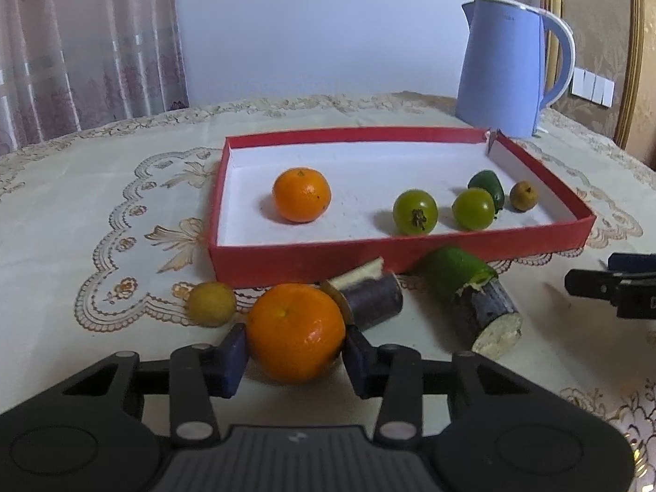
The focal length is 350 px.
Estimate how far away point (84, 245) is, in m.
0.25
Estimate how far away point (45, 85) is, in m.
0.66
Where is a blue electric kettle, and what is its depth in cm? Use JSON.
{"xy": [505, 68], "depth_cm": 41.7}
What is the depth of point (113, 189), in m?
0.33
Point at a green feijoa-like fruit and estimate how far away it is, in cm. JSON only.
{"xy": [487, 185], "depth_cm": 26.9}
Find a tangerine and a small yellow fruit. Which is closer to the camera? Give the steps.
Tangerine: pixel (295, 331), depth ≈ 13.0 cm
Small yellow fruit: pixel (211, 304), depth ≈ 17.8 cm
Compare the depths: 13.0 < 17.8
Closer to the camera: tangerine
